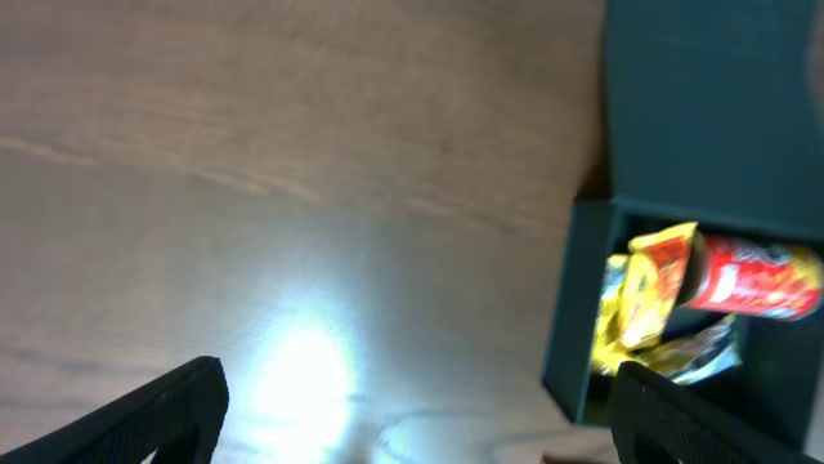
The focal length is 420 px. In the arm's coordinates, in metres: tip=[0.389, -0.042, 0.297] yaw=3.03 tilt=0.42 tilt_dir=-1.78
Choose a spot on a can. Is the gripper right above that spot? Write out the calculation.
Can: pixel (751, 279)
Where the gripper would land: (399, 253)
Error right in the picture ≈ 0.286 m
Error up in the picture ≈ -0.012 m
Picture right, in the arm's axes = (cos(yaw), sin(yaw)) = (cos(3.03), sin(3.03)) = (-0.994, 0.111)
Picture up, in the arm's axes = (-sin(yaw), cos(yaw)) = (-0.111, -0.994)
Move = error right × picture right + error up × picture up = 0.286 × (-0.994, 0.111) + (-0.012) × (-0.111, -0.994) = (-0.283, 0.044) m
Goal = tip + move = (0.389, -0.042) + (-0.283, 0.044) = (0.106, 0.002) m
Distance to move = √((-0.283)² + 0.044²) = 0.286 m
Lined up (within 0.02 m)? 0.286 ≥ 0.02, so no
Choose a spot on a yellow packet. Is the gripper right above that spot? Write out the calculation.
Yellow packet: pixel (657, 266)
Where the gripper would land: (399, 253)
Error right in the picture ≈ 0.220 m
Error up in the picture ≈ -0.005 m
Picture right, in the arm's axes = (cos(yaw), sin(yaw)) = (cos(3.03), sin(3.03)) = (-0.994, 0.111)
Picture up, in the arm's axes = (-sin(yaw), cos(yaw)) = (-0.111, -0.994)
Move = error right × picture right + error up × picture up = 0.220 × (-0.994, 0.111) + (-0.005) × (-0.111, -0.994) = (-0.218, 0.029) m
Goal = tip + move = (0.389, -0.042) + (-0.218, 0.029) = (0.171, -0.013) m
Distance to move = √((-0.218)² + 0.029²) = 0.220 m
Lined up (within 0.02 m)? 0.220 ≥ 0.02, so no
